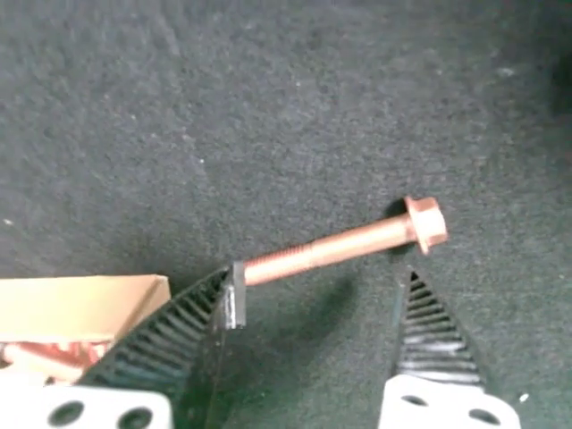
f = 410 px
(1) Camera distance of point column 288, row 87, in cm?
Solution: It's about 12.8cm away.
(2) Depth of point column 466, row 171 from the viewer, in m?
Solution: That's 0.133m.
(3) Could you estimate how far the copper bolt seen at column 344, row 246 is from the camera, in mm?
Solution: About 144mm from the camera.
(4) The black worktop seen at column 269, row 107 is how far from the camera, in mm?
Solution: The camera is 130mm from the black worktop seen at column 269, row 107.
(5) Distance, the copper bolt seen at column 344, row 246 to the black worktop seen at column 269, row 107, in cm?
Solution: About 5.5cm, straight-line.
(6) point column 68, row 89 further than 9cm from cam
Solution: yes
